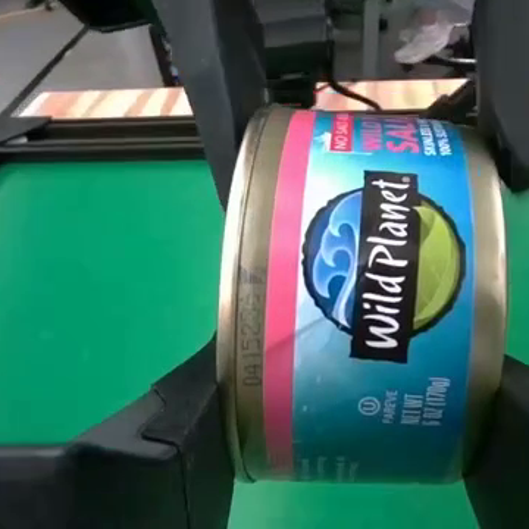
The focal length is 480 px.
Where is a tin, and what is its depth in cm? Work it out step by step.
Location: (363, 303)
Opposite edges: (221, 291), (506, 304)
Span in pixels = √((506 - 221)² + (304 - 291)²) = 285 px
Real span ≈ 4.6 cm
Distance = focal length · real span / span in pixels = 480 · 4.6 / 285 = 7.7 cm
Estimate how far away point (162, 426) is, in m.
0.062
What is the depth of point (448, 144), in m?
0.088
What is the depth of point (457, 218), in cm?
7.7
